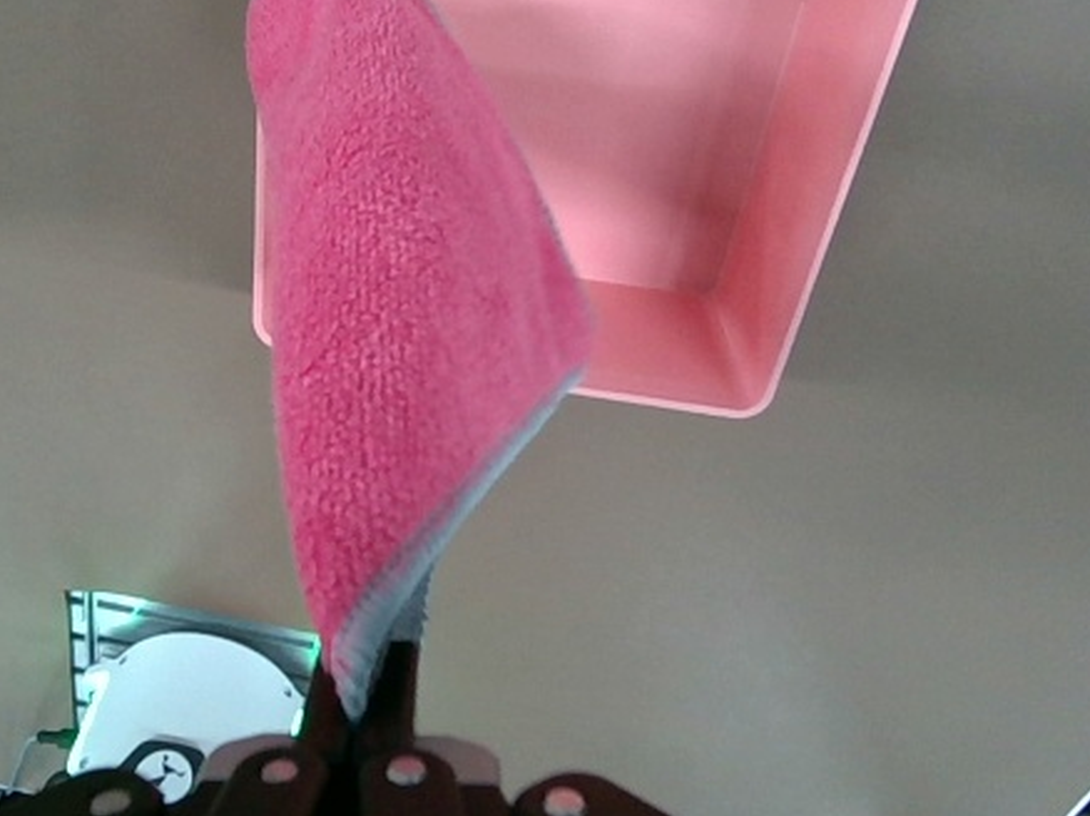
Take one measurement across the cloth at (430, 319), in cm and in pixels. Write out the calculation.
Actual size ~ 5.7 cm
Edge pixels: (269, 343), (582, 298)
Apparent size = sqrt((582 - 269)**2 + (343 - 298)**2) = 316 px
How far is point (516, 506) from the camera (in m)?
0.613
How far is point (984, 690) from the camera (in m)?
0.663
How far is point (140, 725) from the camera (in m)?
0.646
